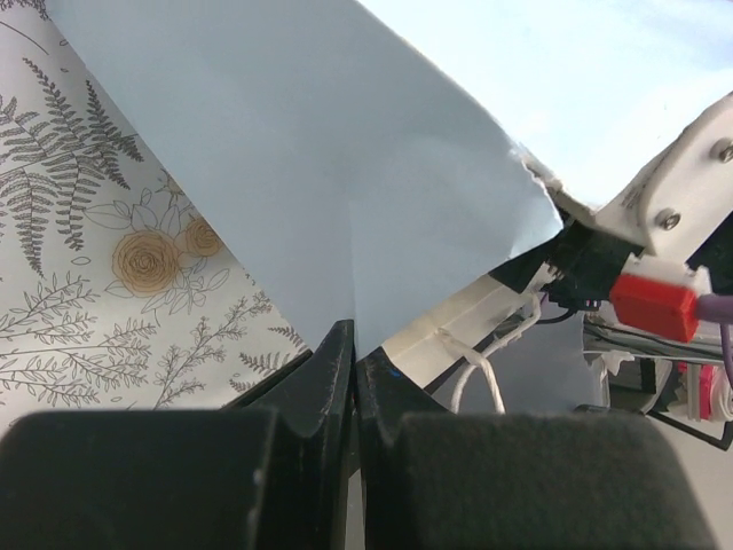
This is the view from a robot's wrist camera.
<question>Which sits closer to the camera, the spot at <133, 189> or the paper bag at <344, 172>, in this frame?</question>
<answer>the paper bag at <344, 172></answer>
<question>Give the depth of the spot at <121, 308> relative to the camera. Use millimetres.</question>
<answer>~266 mm</answer>
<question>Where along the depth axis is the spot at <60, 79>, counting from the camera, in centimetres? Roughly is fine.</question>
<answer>~24 cm</answer>
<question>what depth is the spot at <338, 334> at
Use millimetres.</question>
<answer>~127 mm</answer>
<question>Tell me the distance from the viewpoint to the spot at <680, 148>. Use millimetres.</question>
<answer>~108 mm</answer>
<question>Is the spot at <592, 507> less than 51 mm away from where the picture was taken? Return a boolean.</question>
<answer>true</answer>
